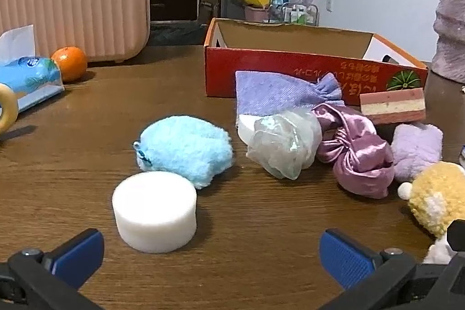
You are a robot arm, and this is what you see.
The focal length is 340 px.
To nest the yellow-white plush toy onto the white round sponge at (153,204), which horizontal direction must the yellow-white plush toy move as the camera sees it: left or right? left
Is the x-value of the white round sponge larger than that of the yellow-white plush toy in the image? no
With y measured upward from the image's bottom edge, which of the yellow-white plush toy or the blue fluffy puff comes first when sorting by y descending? the blue fluffy puff
